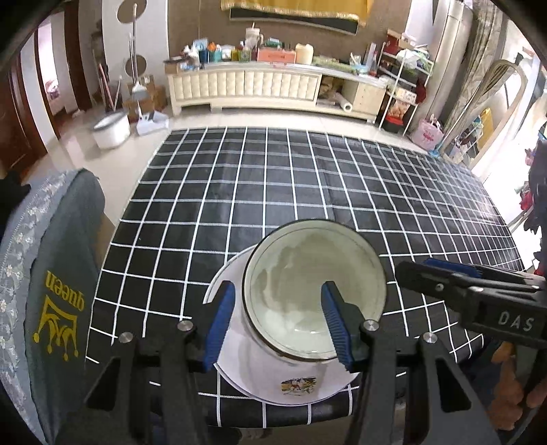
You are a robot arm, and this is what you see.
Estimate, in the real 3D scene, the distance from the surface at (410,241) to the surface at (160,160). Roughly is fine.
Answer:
approximately 20 inches
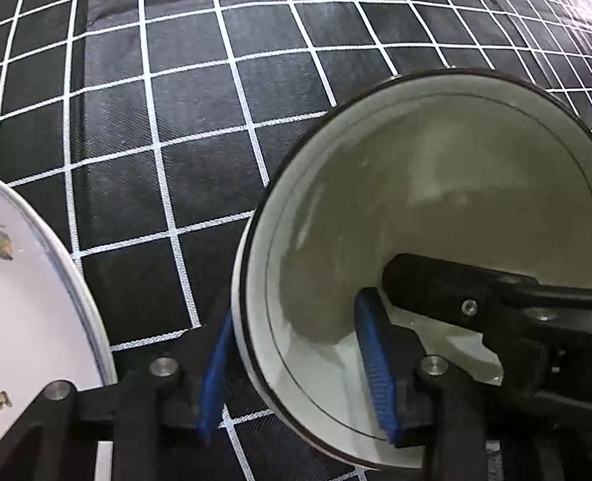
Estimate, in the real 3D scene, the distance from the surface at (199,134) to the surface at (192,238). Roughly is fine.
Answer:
approximately 2 inches
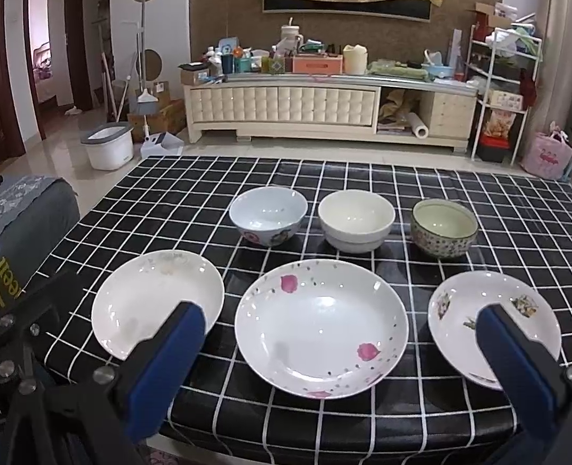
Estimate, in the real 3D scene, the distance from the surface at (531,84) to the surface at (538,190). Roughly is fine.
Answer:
approximately 50 inches
